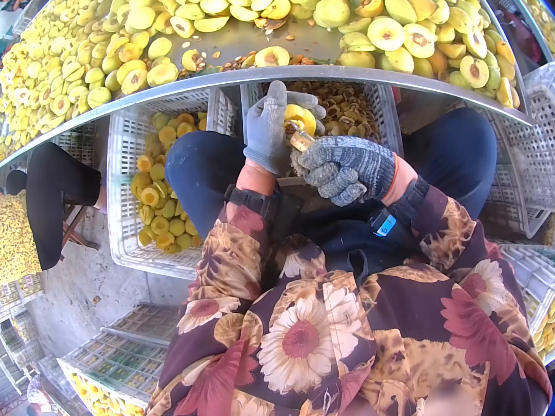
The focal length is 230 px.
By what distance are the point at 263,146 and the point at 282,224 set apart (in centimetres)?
11.4

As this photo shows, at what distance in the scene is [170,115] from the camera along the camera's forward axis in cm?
72.2

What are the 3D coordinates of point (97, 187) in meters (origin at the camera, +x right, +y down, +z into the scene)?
(-0.745, -0.096, 0.758)

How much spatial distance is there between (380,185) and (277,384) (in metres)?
0.24

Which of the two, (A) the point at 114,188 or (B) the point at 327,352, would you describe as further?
(A) the point at 114,188

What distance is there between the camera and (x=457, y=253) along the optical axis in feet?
0.73

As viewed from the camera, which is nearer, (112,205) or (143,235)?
(112,205)

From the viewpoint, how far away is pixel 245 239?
0.31 meters

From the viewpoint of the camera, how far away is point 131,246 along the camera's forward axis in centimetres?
66.0

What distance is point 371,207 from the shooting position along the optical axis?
30.8 centimetres

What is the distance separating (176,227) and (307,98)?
1.978 ft

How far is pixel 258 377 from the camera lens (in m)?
0.15

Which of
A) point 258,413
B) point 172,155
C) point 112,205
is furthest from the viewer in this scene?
point 112,205

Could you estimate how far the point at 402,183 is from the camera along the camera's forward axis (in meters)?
0.26

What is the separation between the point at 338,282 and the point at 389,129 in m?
0.43

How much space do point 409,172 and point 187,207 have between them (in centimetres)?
33.5

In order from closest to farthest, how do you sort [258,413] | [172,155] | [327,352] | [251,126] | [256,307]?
1. [258,413]
2. [327,352]
3. [256,307]
4. [251,126]
5. [172,155]

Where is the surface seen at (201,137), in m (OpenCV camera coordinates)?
(-0.117, -0.111, 0.340)

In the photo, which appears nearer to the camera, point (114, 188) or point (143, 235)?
point (114, 188)

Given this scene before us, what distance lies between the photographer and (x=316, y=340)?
0.18m

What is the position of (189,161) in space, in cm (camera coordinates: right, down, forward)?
(-13.2, -7.1, 32.8)

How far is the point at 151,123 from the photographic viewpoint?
734mm

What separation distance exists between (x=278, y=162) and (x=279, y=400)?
0.885 ft
